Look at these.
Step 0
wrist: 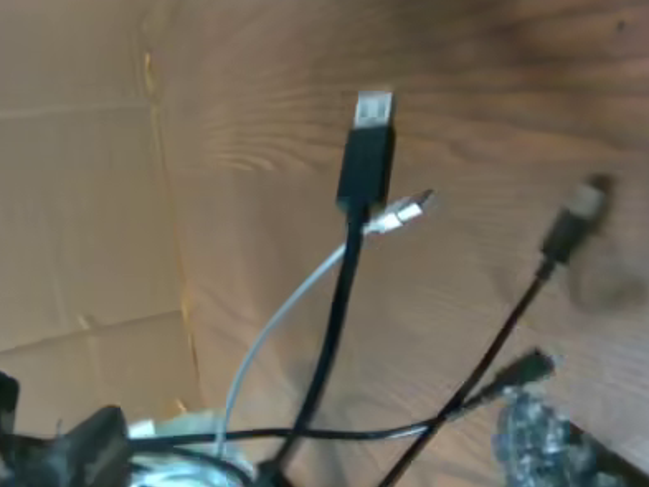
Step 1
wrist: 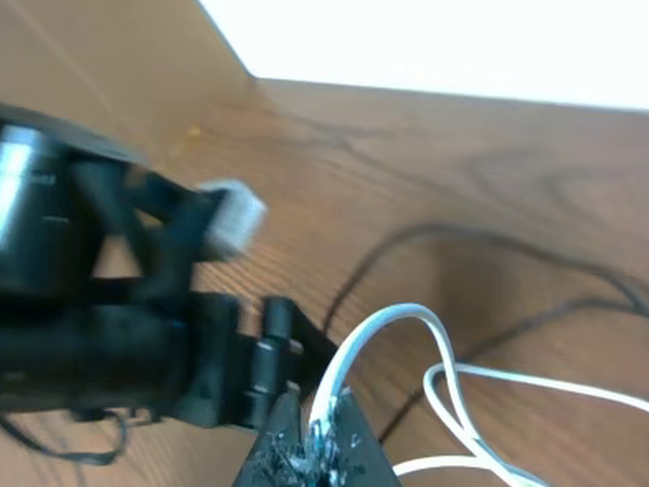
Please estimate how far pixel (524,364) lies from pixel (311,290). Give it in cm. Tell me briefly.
Somewhere around 22.0 centimetres.
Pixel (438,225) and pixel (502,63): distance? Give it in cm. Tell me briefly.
Roughly 18.3 centimetres in a straight line.
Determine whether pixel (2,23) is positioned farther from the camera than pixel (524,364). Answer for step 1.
Yes
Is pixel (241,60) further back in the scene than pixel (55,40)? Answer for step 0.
No
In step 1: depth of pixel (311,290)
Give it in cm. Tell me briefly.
54.0 centimetres or so.
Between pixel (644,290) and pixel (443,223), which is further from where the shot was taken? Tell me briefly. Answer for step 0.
That would be pixel (443,223).
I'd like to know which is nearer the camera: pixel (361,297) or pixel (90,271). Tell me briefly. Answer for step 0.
Pixel (361,297) is nearer the lens.
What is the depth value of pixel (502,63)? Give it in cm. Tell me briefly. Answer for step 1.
55.0 centimetres from the camera.
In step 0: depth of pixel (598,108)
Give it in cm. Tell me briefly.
I'd estimate 21.8 centimetres.
